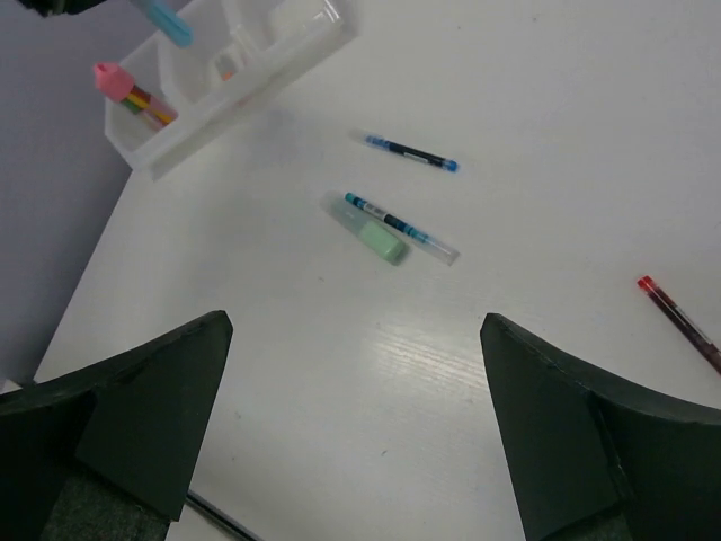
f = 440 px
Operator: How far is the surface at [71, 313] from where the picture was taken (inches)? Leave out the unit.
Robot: 25.2
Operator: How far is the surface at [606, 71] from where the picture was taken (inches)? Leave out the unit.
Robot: 15.2
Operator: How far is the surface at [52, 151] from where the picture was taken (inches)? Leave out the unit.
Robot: 25.3
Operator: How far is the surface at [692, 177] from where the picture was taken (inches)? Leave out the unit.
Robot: 12.8
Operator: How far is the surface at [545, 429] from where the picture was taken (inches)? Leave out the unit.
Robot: 3.8
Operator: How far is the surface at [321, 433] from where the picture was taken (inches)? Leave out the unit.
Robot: 15.4
